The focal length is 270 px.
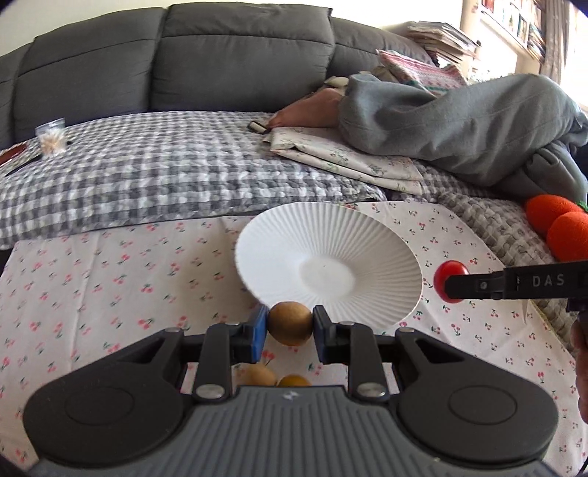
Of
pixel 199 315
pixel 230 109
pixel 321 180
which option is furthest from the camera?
pixel 230 109

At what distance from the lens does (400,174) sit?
496 millimetres

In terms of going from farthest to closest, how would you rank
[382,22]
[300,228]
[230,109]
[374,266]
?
[382,22]
[230,109]
[300,228]
[374,266]

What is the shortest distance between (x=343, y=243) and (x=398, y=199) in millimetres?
205

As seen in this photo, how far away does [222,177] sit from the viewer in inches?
16.14

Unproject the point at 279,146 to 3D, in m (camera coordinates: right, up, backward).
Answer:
(-0.019, 0.172, -0.449)

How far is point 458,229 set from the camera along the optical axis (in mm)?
430

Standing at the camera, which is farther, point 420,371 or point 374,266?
point 374,266

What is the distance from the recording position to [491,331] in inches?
10.84

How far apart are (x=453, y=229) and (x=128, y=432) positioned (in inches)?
20.23

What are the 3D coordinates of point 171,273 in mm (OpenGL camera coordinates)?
(-143, -32, -305)

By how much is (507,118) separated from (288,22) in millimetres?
739

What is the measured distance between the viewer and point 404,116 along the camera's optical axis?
0.494 meters

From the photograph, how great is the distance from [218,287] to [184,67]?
0.756 metres

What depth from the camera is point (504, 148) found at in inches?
18.48

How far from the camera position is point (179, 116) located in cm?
67.1

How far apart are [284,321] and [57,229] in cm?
40.8

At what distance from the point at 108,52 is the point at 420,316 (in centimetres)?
107.7

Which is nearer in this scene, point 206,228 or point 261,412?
point 261,412

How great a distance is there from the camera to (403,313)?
0.249 m

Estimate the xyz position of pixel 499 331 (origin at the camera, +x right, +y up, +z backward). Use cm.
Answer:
(28.2, -11.4, -27.6)

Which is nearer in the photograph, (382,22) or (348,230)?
(348,230)

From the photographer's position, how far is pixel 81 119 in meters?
0.610
